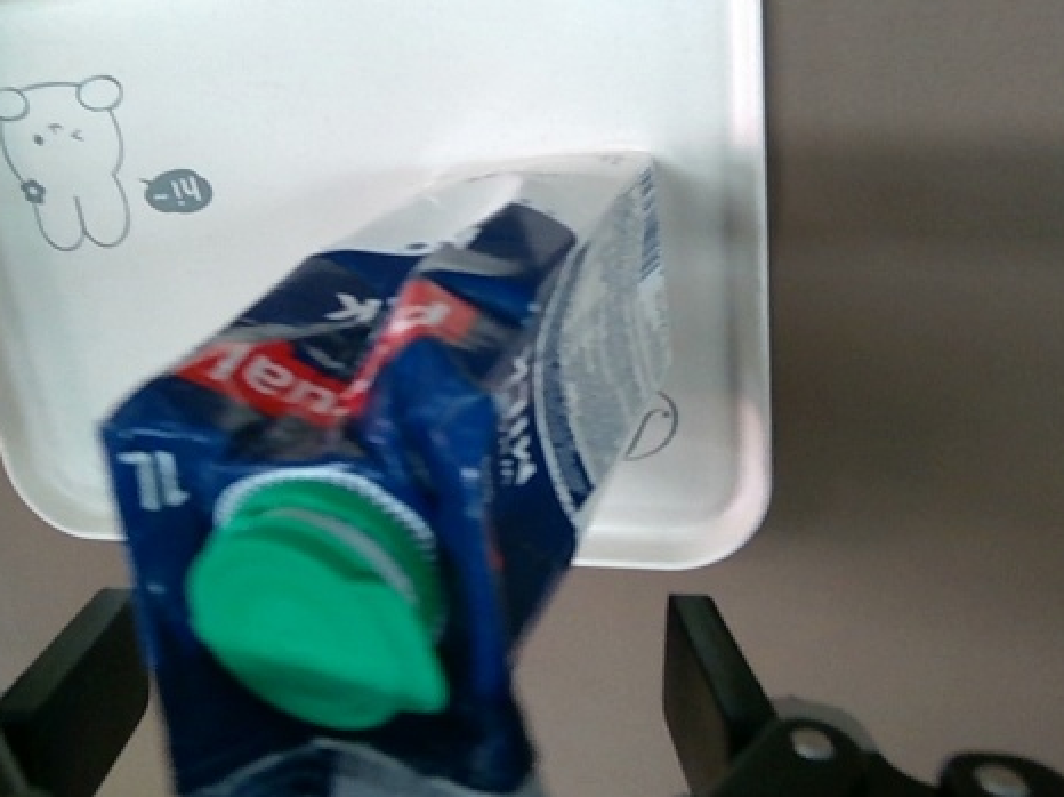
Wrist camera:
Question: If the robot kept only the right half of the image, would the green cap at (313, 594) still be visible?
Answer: no

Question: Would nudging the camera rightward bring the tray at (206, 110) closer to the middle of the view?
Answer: no

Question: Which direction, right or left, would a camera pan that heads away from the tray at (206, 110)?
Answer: right

